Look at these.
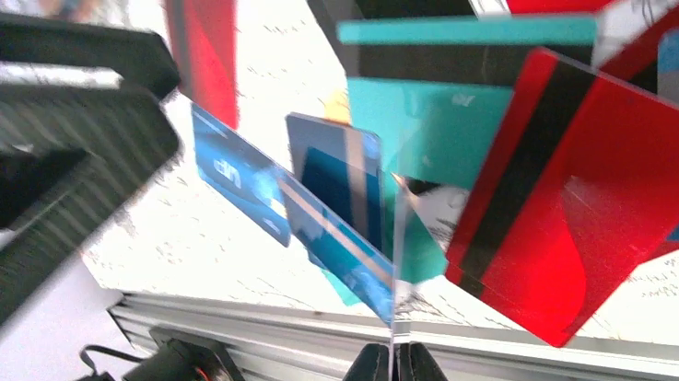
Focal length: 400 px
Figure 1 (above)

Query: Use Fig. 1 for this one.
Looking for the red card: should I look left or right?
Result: Right.
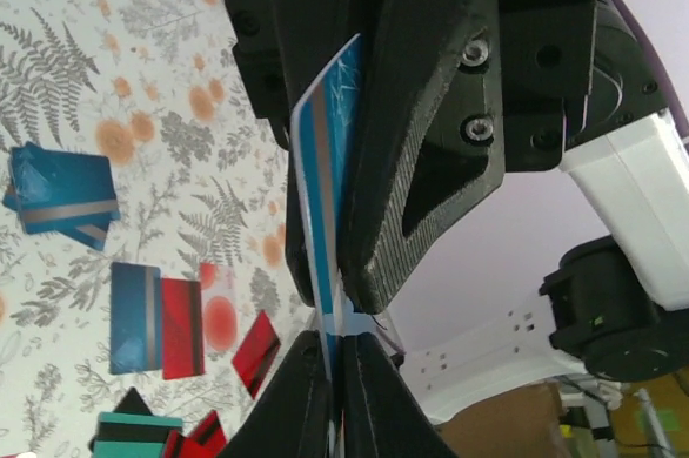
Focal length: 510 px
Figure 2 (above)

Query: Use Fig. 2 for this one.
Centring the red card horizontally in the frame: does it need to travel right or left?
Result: Right.
